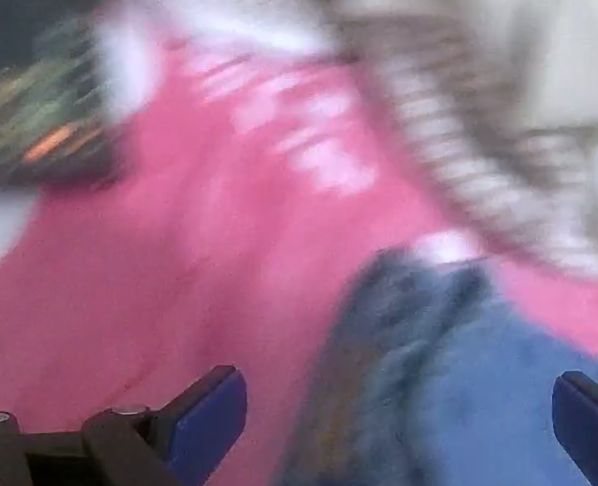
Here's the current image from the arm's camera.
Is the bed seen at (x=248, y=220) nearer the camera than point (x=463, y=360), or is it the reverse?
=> Point (x=463, y=360)
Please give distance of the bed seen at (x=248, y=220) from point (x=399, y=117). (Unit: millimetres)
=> ~125 mm
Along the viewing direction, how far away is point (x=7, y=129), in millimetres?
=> ~263 mm
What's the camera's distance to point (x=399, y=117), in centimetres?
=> ~36.4 cm
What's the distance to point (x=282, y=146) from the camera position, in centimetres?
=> ~32.7 cm
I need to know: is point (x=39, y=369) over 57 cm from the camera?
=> No
